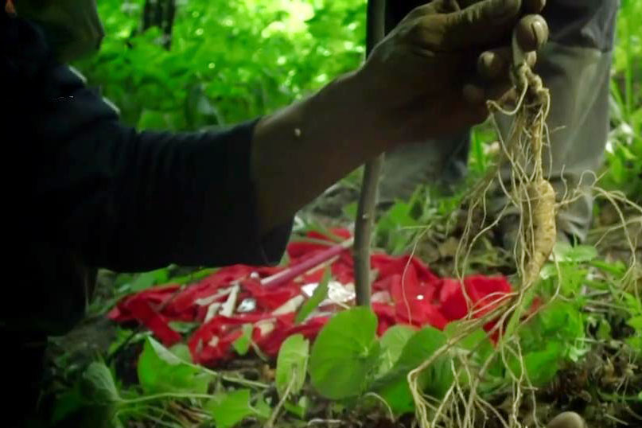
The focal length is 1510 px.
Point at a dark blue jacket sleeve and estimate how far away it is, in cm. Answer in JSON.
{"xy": [145, 187], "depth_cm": 141.9}
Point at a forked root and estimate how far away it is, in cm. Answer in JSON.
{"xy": [531, 250], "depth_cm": 123.4}
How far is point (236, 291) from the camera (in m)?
1.66
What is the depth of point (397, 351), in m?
1.42
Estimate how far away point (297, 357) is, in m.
1.48
